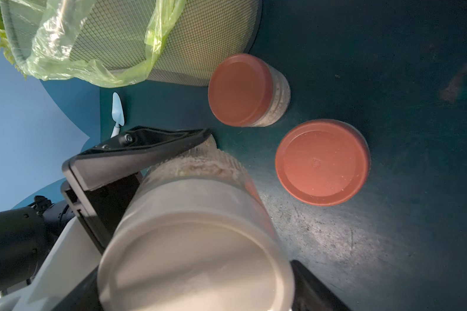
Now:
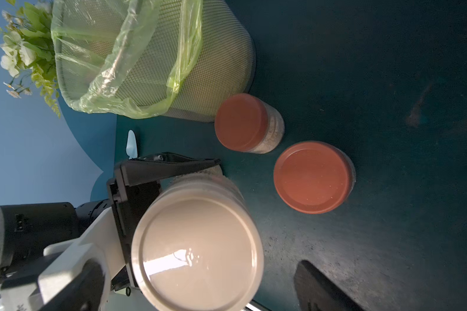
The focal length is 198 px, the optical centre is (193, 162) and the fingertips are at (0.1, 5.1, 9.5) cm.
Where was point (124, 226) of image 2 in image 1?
[100, 237]
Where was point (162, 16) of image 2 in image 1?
out of view
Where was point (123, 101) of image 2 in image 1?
[88, 63]
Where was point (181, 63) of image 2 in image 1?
[162, 11]
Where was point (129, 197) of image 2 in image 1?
[94, 204]
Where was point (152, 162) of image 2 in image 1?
[114, 152]
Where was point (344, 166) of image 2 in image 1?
[362, 154]
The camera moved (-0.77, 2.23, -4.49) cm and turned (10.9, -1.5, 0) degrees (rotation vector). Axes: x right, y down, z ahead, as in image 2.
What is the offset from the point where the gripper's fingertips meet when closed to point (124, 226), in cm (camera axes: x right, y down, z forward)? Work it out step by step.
Same point in image 1: (100, 237)
Lens distortion: small
With the camera's turn undone = (100, 237) rotated by (-10.9, 1.5, 0) degrees = (98, 283)
Shift in y = 283 - 226 = 57 px
Pixels from centre = 283 - 162 = 121 px
Depth = (focal length * move down - pixels from centre * move ahead) / shift = (198 * 2.23 - 121 * (-4.49)) / 57 = (441.54 - (-543.29)) / 57 = 984.83 / 57 = 17.3 cm
Right of the camera: about -6.0 cm
Down from the camera: about 5.2 cm
Offset = (right, down, depth) - fingertips = (-6.0, 5.2, 17.3) - (0.1, 5.1, 9.5) = (-6.1, 0.1, 7.8) cm
Between the fingers? no
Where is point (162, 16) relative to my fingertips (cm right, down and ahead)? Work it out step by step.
Same point in image 1: out of view, so can't triangulate
Depth: about 20.0 cm
Right of the camera: about -3.2 cm
Down from the camera: about -13.8 cm
Offset = (right, down, depth) - fingertips = (-3.2, -13.8, 20.0) - (0.1, 5.1, 9.5) = (-3.3, -18.9, 10.5) cm
Between the fingers? no
